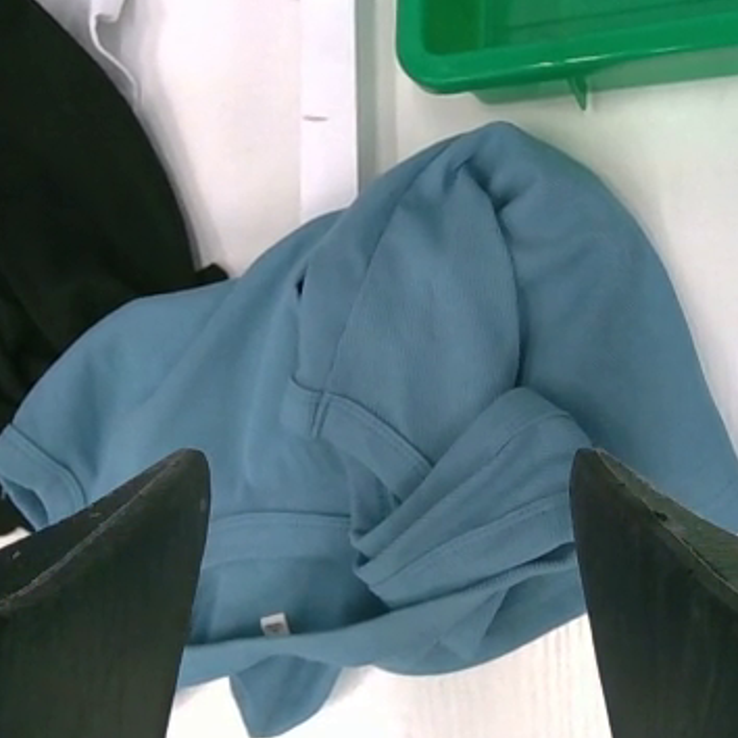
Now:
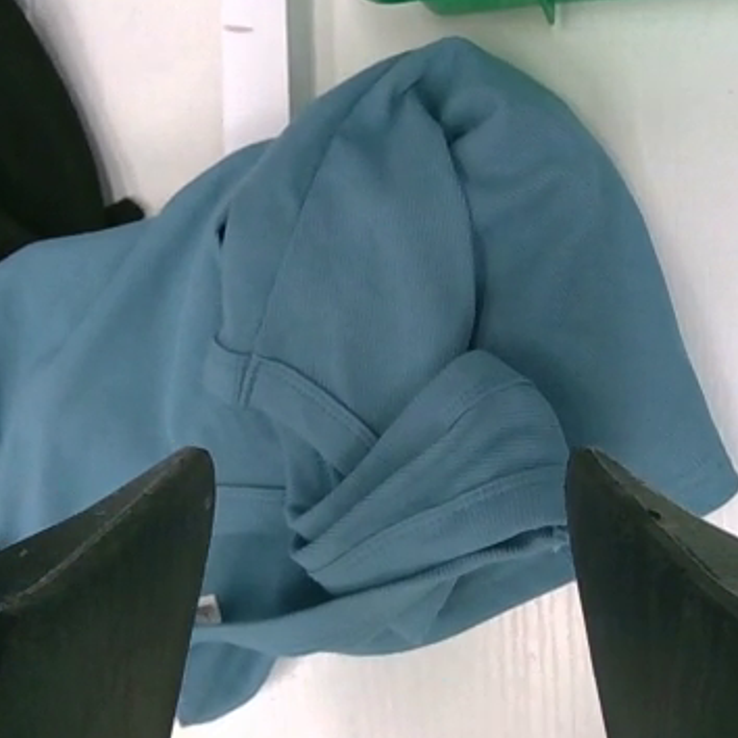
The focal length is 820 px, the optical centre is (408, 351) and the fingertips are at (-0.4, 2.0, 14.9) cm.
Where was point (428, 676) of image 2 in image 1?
[479, 694]
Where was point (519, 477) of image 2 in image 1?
[558, 497]
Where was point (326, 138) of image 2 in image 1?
[390, 207]
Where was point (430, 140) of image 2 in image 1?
[480, 208]
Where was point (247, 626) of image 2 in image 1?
[310, 637]
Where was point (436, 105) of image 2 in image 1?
[485, 178]
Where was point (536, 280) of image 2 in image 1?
[574, 327]
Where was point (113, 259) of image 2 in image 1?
[204, 313]
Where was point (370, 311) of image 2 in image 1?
[427, 354]
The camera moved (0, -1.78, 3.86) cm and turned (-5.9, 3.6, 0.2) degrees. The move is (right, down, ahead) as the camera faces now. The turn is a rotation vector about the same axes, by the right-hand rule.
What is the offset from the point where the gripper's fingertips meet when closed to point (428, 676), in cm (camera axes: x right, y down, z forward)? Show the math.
Same point in image 1: (479, 694)
Lens distortion: small
Corrected for the turn = (479, 694) rotated by (5.9, -3.6, -0.2) degrees = (427, 597)
Disparity in y = 597 - 676 = -79 px
Pixels from centre = 597 - 351 = 246 px
Depth = (focal length * move down - pixels from centre * move ahead) / disparity = (820 * (-1.78) - 246 * 3.86) / (-79) = (-1459.6 - 949.56) / (-79) = -2409.16 / (-79) = 30.5 cm
Right of the camera = (x - centre x) * depth / focal length = (428 - 408) * 30.5 / 820 = 0.7 cm
Down from the camera = (y - centre y) * depth / focal length = (676 - 351) * 30.5 / 820 = 12.1 cm
Offset = (right, down, depth) - fingertips = (0.7, 12.1, 30.5) - (-0.4, 2.0, 14.9) = (1.1, 10.1, 15.6) cm
Between the fingers? no
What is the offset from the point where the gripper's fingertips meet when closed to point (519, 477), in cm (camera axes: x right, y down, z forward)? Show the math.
Same point in image 1: (558, 497)
Lens distortion: small
Corrected for the turn = (558, 497) rotated by (5.9, -3.6, -0.2) degrees = (504, 410)
Disparity in y = 410 - 477 = -67 px
Pixels from centre = 410 - 351 = 59 px
Depth = (focal length * move down - pixels from centre * move ahead) / disparity = (820 * (-1.78) - 59 * 3.86) / (-67) = (-1459.6 - 227.74) / (-67) = -1687.34 / (-67) = 25.2 cm
Right of the camera = (x - centre x) * depth / focal length = (519 - 408) * 25.2 / 820 = 3.4 cm
Down from the camera = (y - centre y) * depth / focal length = (477 - 351) * 25.2 / 820 = 3.9 cm
Offset = (right, down, depth) - fingertips = (3.4, 3.9, 25.2) - (-0.4, 2.0, 14.9) = (3.8, 1.9, 10.3) cm
Between the fingers? no
